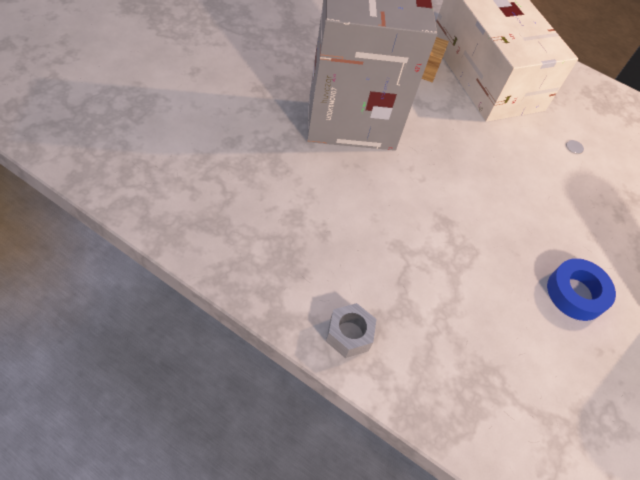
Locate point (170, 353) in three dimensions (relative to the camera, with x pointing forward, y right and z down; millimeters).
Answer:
(1210, -328, 249)

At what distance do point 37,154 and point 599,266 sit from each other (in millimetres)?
581

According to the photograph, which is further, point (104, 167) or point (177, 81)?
point (177, 81)

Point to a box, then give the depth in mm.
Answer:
(368, 70), 523 mm

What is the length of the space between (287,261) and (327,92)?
0.565 ft

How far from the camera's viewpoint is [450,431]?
0.455m

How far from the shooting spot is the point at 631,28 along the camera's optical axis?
6.950ft

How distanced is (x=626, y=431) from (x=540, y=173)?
285 mm

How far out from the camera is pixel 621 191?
2.055 feet

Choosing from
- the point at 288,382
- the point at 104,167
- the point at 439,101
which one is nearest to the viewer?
the point at 104,167

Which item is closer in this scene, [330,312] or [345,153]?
[330,312]

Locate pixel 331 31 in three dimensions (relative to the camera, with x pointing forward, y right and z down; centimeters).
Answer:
(48.7, 1.0, -18.4)

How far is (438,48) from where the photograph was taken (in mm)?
665

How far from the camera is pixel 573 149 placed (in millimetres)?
651

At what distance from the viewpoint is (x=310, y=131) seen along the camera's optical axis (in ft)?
1.943

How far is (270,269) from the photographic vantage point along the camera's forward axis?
516mm

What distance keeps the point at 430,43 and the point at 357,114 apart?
107 mm

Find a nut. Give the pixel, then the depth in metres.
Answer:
(356, 318), 0.487 metres

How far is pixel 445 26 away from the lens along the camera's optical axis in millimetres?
696
